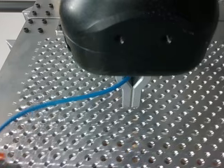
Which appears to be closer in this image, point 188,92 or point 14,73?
point 188,92

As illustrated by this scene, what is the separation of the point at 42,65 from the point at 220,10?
0.395 metres

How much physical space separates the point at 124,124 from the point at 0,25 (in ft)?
1.274

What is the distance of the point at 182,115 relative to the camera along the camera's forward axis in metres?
0.307

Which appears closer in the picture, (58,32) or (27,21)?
(58,32)

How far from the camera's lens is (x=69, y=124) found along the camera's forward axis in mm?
300

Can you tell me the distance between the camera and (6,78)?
0.359m

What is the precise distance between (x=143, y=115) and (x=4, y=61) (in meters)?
0.283

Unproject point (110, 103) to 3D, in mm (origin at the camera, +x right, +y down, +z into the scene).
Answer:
(-2, 29, 321)

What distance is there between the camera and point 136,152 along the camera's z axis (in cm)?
27.1

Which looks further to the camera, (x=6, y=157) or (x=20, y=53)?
(x=20, y=53)

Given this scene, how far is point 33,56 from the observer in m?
0.392

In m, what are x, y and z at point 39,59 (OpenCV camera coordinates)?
(-0.131, -0.044, 0.388)

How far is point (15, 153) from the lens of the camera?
27.6 centimetres

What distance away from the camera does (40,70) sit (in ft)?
1.213

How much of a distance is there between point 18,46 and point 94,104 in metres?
0.203

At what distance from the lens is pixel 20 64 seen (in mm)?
379
